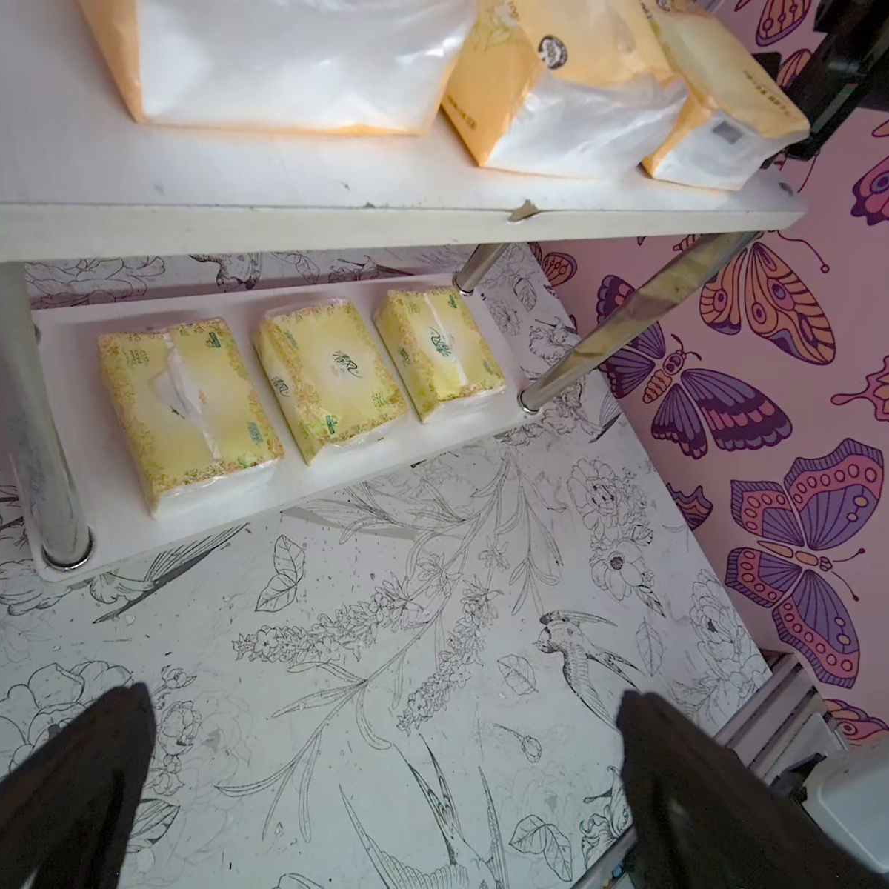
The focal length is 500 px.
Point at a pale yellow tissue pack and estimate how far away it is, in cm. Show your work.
Location: (190, 412)
Opposite edges: (165, 330), (217, 484)
Apparent size = √((217 - 165)² + (484 - 330)²) = 163 px
Real size ≈ 11.8 cm
Distance from the camera = focal length · real size / apparent size = 500 · 11.8 / 163 = 36.2 cm
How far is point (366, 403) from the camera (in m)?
0.425
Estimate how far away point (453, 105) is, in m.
0.177
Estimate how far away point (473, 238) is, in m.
0.187
